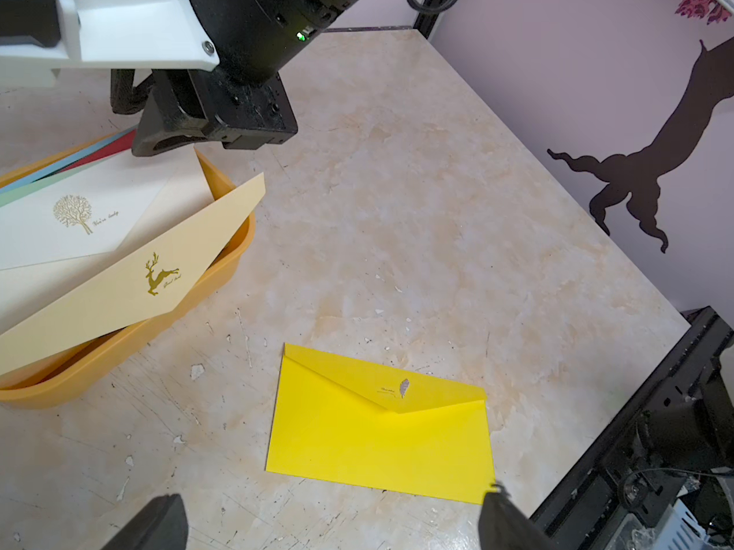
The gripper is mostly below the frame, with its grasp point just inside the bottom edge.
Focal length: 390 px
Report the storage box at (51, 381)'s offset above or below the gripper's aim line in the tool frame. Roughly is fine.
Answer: Go 7 centimeters down.
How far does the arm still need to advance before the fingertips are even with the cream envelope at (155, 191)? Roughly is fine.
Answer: Close to 26 centimeters.
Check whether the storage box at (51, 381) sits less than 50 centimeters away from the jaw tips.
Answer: yes
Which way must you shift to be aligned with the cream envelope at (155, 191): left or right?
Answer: I'm going with left.
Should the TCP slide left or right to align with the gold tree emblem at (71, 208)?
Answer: Looks like left.
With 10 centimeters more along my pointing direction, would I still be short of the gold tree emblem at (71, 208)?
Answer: yes
